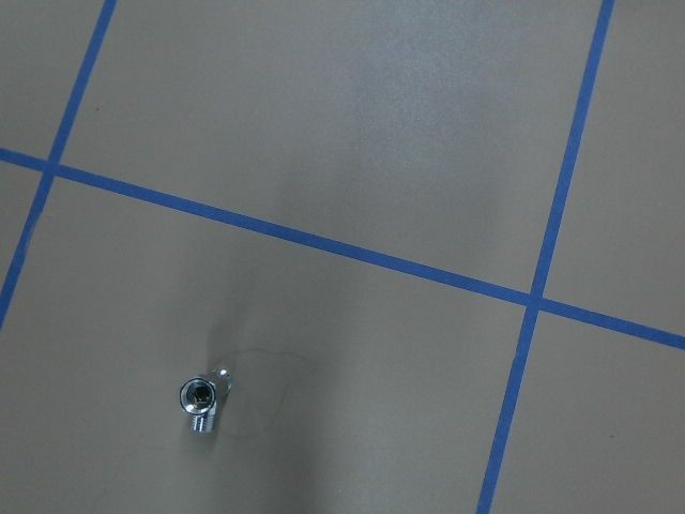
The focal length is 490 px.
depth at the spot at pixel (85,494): 375 mm
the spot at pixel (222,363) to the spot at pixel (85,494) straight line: 142 mm
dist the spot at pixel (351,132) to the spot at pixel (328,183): 47 mm
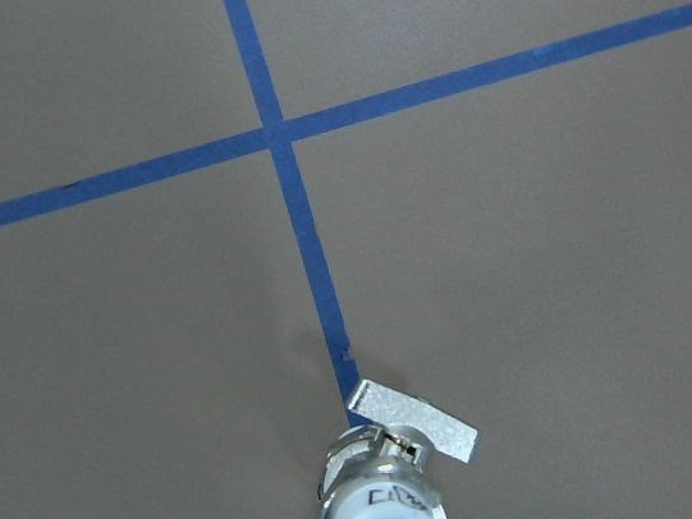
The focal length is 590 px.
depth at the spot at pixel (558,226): 264 mm
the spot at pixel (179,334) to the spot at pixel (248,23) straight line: 143 mm
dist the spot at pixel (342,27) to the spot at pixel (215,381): 168 mm
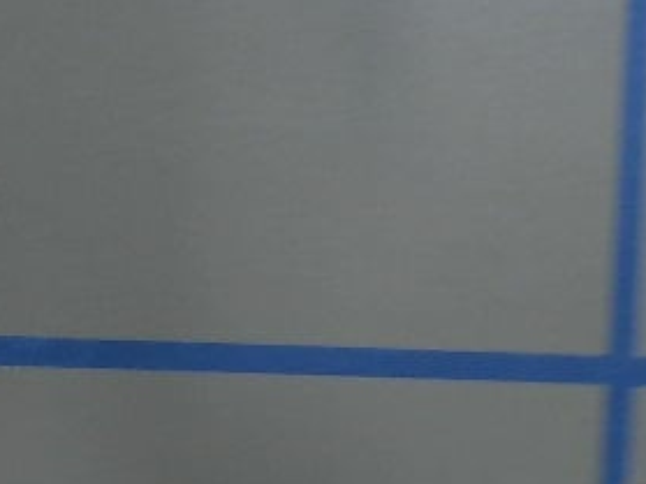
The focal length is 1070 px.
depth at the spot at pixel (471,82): 371 mm
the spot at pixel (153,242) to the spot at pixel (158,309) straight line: 23 mm
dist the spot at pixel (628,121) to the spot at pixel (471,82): 57 mm
